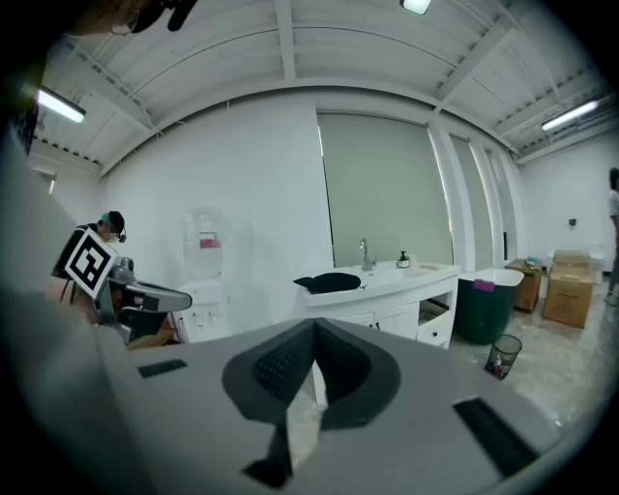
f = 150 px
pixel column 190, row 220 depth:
76 centimetres.
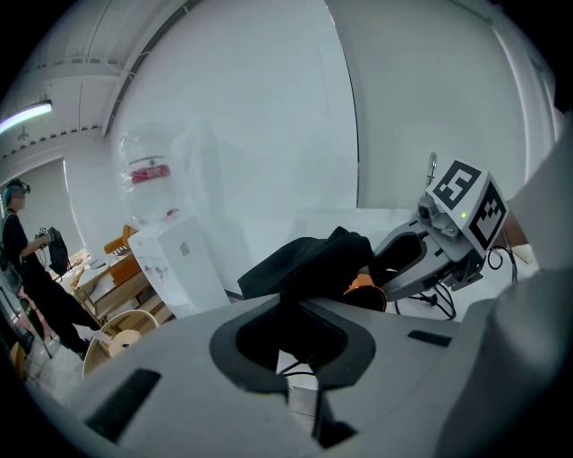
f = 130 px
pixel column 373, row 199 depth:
59 centimetres.
